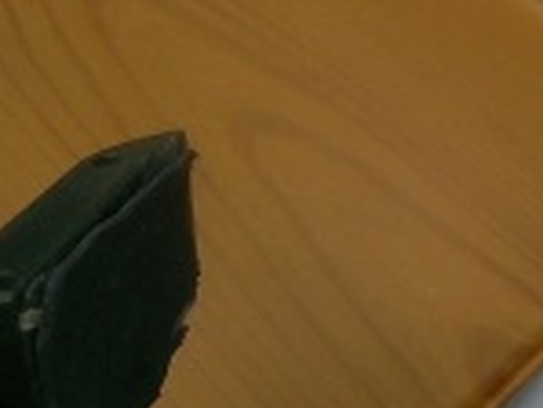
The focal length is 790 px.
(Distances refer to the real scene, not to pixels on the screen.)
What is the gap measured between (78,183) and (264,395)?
12.1cm

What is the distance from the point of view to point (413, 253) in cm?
21.5

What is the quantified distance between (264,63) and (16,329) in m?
0.202

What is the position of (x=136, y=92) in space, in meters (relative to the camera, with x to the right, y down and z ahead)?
(-0.041, -0.035, 0.259)

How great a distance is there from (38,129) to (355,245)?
104mm

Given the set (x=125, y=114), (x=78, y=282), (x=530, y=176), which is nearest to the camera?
(x=78, y=282)

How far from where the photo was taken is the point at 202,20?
0.277 m

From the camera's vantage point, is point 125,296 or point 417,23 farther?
point 417,23

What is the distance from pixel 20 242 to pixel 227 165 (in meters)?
0.163

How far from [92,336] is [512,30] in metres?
0.224

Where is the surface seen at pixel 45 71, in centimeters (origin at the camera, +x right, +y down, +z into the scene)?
(-7.1, -4.3, 26.8)

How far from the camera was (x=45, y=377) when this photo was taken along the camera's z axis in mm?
71

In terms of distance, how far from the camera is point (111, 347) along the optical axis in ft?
0.264

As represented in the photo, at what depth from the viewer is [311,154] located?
239mm

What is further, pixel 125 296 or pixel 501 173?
pixel 501 173

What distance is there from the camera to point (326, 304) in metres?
0.209

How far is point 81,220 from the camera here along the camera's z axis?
79 millimetres

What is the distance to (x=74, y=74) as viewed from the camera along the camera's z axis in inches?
10.47

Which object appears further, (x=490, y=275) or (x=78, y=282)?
(x=490, y=275)

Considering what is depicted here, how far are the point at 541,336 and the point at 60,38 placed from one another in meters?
0.183

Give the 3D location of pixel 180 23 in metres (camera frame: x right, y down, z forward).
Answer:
(-0.030, -0.062, 0.277)

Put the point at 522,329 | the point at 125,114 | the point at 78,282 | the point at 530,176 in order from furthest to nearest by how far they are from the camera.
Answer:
the point at 125,114 > the point at 530,176 > the point at 522,329 > the point at 78,282

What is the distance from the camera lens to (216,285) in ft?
0.704
